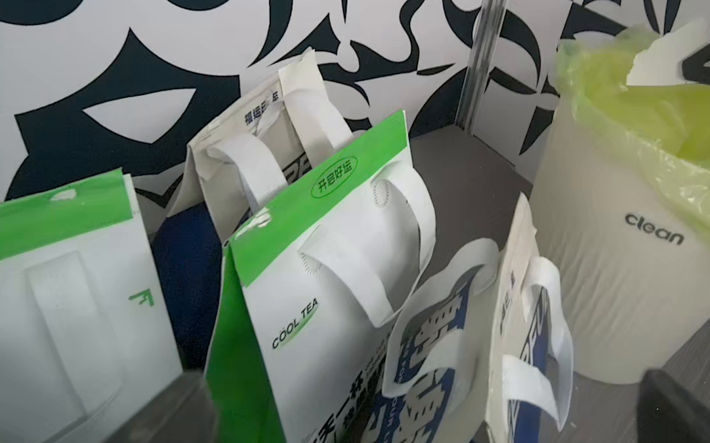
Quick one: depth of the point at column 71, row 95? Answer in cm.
50.6

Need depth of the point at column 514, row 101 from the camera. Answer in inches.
32.0

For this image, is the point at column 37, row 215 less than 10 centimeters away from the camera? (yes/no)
No

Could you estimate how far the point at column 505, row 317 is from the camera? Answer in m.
0.286

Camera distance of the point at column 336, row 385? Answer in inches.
15.5

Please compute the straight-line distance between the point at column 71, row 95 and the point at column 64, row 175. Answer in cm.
9.5

